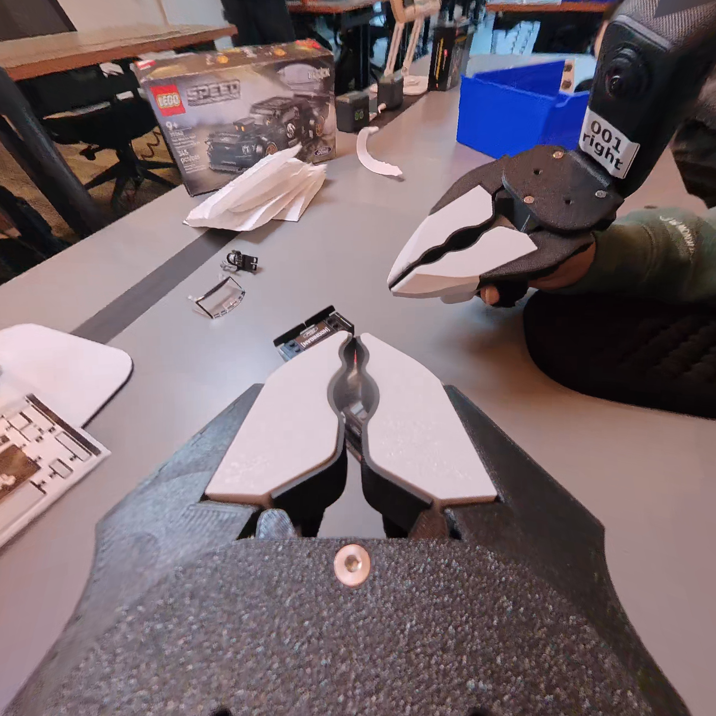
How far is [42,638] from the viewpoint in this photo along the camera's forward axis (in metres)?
0.16

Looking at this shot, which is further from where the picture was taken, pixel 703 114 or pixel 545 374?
pixel 703 114

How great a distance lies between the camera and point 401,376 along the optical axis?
0.323ft

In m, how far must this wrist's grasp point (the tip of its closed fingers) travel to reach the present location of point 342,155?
0.57

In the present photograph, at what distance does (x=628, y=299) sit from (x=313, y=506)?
0.34 meters

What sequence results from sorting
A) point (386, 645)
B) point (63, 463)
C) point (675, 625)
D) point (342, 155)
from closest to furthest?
1. point (386, 645)
2. point (675, 625)
3. point (63, 463)
4. point (342, 155)

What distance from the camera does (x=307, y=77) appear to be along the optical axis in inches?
17.31

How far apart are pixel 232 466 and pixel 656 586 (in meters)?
0.24

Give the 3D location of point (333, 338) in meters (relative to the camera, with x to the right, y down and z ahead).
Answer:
(-0.010, -0.008, 0.119)

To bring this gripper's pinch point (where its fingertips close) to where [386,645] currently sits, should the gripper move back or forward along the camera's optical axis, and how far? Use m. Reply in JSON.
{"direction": "back", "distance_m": 0.103}

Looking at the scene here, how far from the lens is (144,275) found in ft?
1.17

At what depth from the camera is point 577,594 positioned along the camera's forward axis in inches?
1.95

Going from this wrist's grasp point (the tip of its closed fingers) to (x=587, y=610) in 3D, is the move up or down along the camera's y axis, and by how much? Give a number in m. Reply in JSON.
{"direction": "down", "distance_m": 0.050}

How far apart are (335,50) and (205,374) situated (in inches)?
169.72

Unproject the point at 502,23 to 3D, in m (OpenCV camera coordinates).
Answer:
(0.965, -2.236, 2.007)

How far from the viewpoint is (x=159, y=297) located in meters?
0.33

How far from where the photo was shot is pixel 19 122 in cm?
34.7

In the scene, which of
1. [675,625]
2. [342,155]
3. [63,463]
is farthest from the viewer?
[342,155]

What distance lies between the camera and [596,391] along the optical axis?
0.24 meters

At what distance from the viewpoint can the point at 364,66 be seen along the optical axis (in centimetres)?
323.3

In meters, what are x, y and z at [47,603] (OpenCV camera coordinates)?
(-0.179, 0.141, 0.173)

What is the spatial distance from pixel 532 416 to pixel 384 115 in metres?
0.83

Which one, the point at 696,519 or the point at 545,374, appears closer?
the point at 696,519

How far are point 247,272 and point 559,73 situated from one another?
800mm

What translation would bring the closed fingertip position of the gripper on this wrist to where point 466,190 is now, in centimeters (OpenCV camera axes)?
(7.7, -10.8, 6.6)

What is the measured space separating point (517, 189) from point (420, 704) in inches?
9.57
